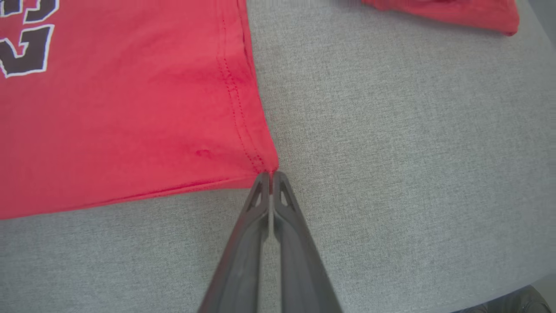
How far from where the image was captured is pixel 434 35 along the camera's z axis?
162 millimetres

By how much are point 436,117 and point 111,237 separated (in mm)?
238

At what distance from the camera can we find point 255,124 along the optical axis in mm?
143

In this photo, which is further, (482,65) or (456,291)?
(482,65)

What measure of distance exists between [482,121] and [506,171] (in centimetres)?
4.0

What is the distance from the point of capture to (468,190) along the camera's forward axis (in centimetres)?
14.4

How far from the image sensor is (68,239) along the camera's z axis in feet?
0.44

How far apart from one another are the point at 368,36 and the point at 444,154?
104mm

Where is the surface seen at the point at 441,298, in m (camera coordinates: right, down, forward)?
(0.109, 0.083, 0.135)

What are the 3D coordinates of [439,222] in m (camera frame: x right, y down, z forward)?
(0.110, 0.033, 0.141)

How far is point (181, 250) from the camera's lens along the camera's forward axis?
13.6 cm

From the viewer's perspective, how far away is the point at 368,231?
0.458 ft

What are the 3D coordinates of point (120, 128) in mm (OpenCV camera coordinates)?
(-107, -30, 143)

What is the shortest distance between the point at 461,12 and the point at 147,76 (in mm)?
233

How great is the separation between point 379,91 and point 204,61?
12.6cm

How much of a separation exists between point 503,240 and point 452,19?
0.17 metres

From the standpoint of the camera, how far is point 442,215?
0.14 m

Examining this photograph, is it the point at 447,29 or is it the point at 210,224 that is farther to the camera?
the point at 447,29

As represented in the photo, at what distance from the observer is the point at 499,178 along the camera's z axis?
14.6cm

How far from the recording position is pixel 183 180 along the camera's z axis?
14.0 centimetres
